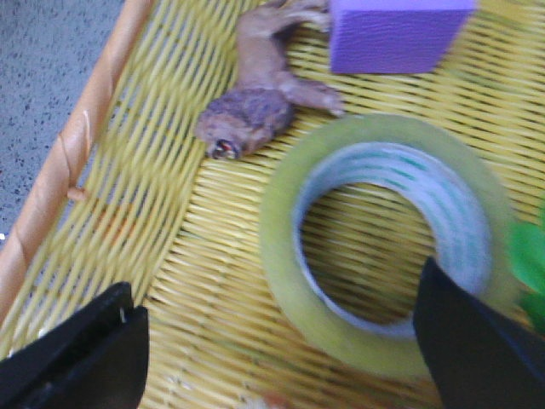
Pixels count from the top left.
### Please say if the tape is on the left or right of the tool.
Right

### How deep is the tape relative to the fingertips, in the gripper's pointing direction? (Unit: metres)
Around 0.090 m

